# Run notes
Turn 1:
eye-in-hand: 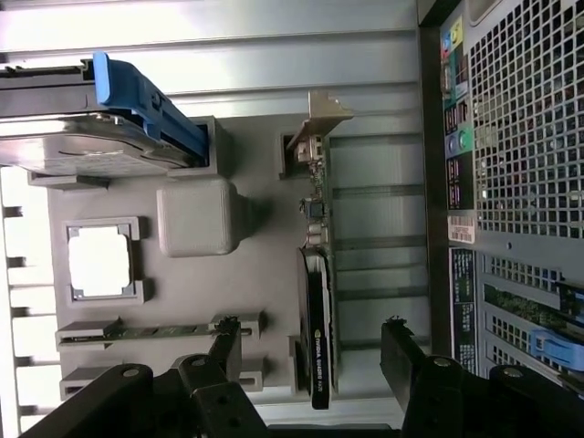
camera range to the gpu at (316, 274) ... 20 centimeters
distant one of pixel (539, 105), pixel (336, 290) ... pixel (336, 290)
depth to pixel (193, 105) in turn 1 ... 28 centimeters
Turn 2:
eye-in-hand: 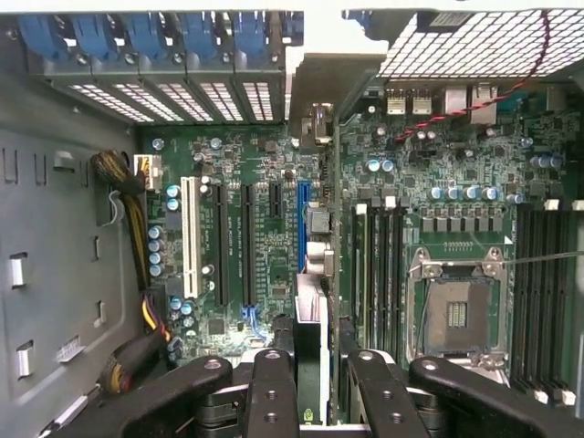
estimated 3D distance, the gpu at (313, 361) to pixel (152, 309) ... 15 centimeters
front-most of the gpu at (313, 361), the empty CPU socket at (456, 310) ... the gpu
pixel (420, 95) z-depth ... 24 centimeters
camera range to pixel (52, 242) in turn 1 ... 28 centimeters
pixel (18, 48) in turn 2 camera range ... 15 centimeters
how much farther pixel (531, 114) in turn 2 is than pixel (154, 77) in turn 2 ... 10 centimeters
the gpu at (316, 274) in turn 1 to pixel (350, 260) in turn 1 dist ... 9 centimeters
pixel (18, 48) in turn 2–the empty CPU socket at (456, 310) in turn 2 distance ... 30 centimeters
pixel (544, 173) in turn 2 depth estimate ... 27 centimeters
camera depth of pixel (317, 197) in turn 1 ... 22 centimeters
